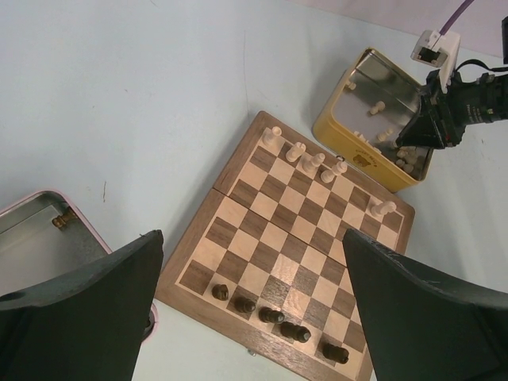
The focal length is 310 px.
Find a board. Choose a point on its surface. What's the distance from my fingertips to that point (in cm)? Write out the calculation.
Where the fingertips would meet: pixel (252, 229), depth ≈ 14.9 cm
Board: pixel (263, 236), depth ≈ 39.0 cm
Ahead = object depth − fingertip depth = 39.0 − 14.9 = 24.1 cm
Right of the fingertips ≈ 1.1 cm
Down from the fingertips ≈ 3.7 cm
Distance = √(ahead² + right² + down²) = √(24.1² + 1.1² + 3.7²) = 24.4 cm
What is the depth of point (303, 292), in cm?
38.5
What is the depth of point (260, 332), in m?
0.36
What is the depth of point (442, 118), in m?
0.42
